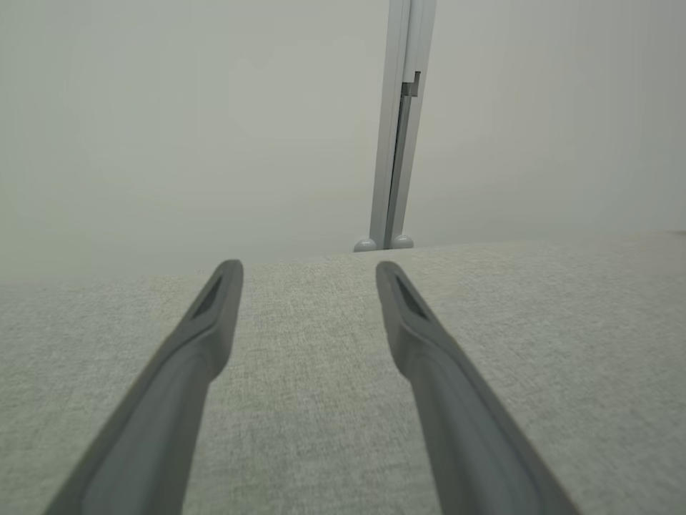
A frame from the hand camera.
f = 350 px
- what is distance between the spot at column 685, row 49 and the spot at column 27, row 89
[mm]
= 1030
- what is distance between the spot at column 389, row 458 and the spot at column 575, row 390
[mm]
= 89
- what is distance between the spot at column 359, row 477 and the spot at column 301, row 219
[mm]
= 474
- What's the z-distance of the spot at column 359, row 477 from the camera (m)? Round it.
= 0.12
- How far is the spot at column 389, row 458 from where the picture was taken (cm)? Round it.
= 12
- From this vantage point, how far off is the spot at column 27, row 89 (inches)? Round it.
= 16
